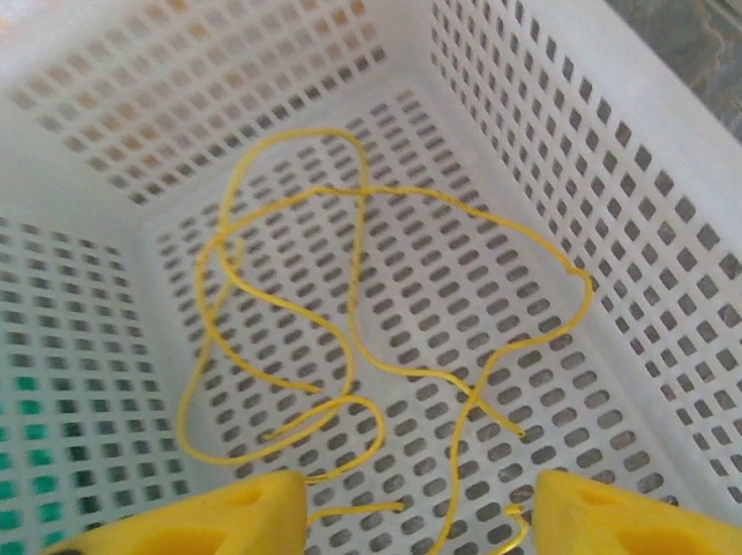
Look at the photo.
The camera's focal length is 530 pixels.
up/down move to align with the white basket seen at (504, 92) (tool frame) = up 5.3 centimetres
the white basket distance along gripper axis = 17.0 centimetres
left/right shift for the white basket = right 3.6 centimetres
